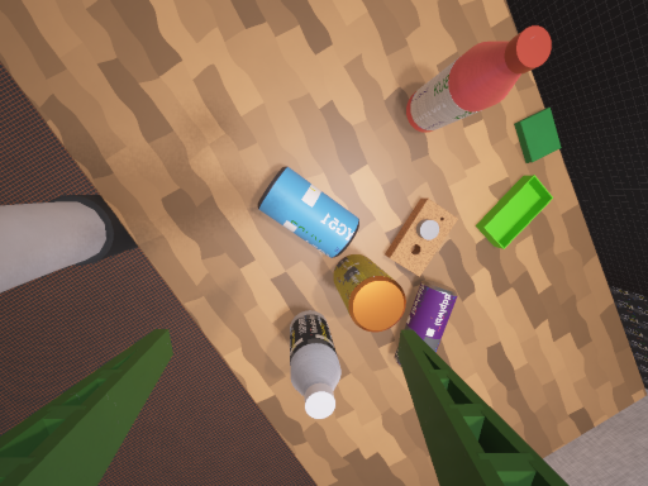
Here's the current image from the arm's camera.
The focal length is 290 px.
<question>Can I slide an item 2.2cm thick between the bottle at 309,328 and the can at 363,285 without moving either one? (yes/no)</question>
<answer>Yes</answer>
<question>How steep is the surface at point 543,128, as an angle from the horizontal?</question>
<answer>0 deg</answer>
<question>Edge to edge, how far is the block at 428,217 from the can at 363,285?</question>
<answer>2.1cm</answer>
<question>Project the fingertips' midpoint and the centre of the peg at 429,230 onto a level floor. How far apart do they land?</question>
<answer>19.3cm</answer>
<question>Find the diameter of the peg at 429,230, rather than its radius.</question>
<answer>2.8cm</answer>
